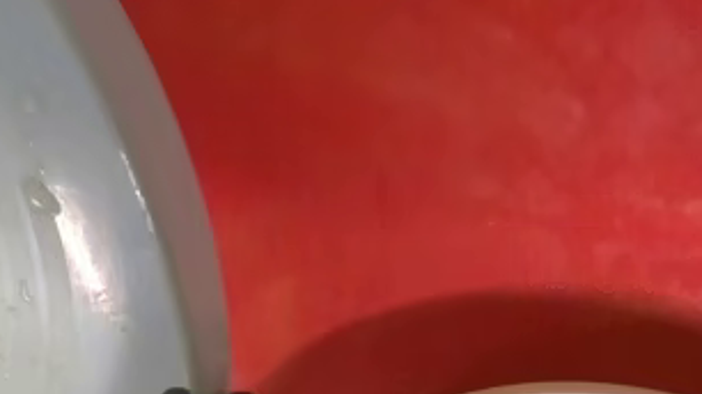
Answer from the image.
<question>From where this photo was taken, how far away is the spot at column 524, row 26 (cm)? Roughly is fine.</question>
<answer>About 17 centimeters</answer>
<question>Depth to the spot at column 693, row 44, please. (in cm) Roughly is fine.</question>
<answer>About 17 centimeters</answer>
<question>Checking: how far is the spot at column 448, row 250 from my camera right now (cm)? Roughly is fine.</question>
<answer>About 20 centimeters</answer>
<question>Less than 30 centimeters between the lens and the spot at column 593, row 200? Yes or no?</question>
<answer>Yes</answer>
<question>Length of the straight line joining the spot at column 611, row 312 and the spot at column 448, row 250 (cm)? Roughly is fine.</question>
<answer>About 4 centimeters</answer>
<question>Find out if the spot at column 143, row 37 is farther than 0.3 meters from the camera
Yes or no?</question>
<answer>No</answer>
